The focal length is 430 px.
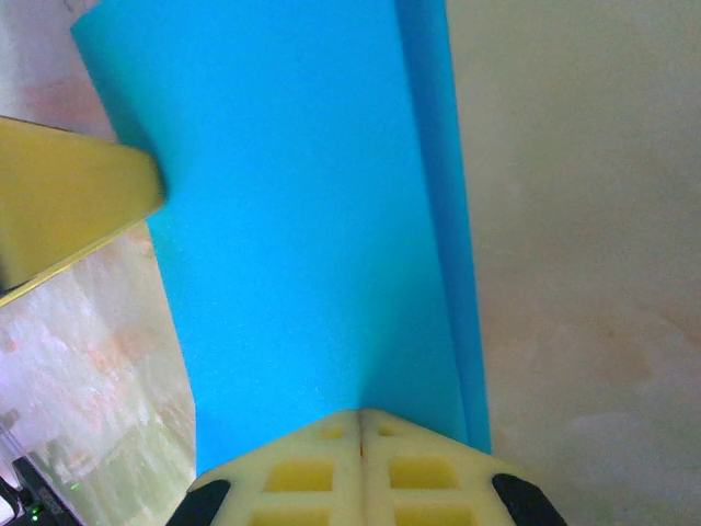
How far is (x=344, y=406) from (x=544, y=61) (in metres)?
0.077

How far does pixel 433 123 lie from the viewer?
0.210 feet

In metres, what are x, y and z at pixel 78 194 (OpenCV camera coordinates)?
(-0.062, -0.016, 0.095)

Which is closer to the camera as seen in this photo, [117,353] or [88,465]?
[117,353]

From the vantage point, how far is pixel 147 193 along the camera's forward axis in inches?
4.26

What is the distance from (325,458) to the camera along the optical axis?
0.071 m

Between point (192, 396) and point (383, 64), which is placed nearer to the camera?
point (383, 64)

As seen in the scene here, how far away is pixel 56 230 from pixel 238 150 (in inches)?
1.69

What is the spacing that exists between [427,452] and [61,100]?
15.4 centimetres

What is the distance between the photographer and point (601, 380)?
0.061 m

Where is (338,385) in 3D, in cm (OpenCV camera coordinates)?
(-0.3, 2.7, 9.5)

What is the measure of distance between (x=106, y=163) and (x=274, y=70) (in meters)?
0.050

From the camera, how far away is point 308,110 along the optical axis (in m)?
0.077

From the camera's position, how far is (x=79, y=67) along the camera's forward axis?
0.125 m

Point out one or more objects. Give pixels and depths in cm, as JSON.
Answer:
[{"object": "blue sheet", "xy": [296, 241], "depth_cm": 9.0}]

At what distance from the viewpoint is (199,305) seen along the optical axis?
0.400ft

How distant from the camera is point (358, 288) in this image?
0.272 feet

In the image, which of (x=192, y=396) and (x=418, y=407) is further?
(x=192, y=396)
